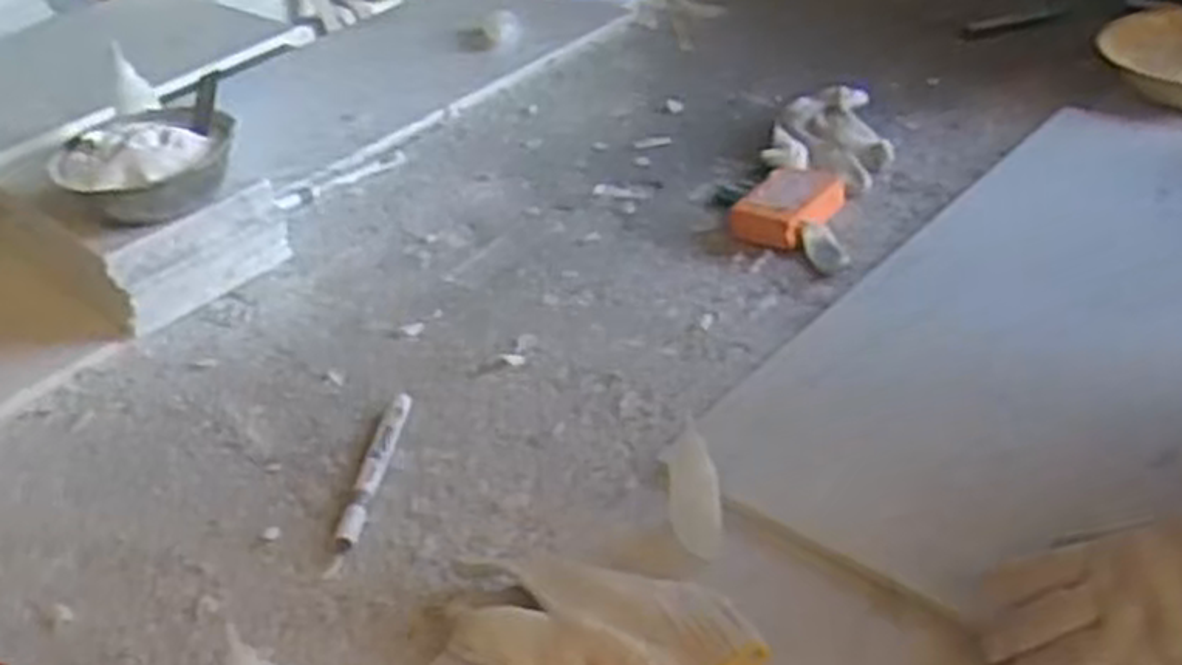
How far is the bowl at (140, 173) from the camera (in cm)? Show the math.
Opposite edges: (47, 173), (235, 126)
Physical size across the line of sight: about 16.0 cm
Size in the image = sqrt((235 - 47)^2 + (173 - 126)^2) = 194 px
Focal length: about 1170 px
Distance from the camera = focal length * physical size / size in the image = 1170 * 16.0 / 194 = 96.5 cm
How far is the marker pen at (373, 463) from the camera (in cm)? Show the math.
Opposite edges: (402, 392), (339, 552)
Physical size across the line of sight: about 11.6 cm
Size in the image = sqrt((402 - 339)^2 + (552 - 392)^2) = 172 px
Distance from the camera = focal length * physical size / size in the image = 1170 * 11.6 / 172 = 78.9 cm
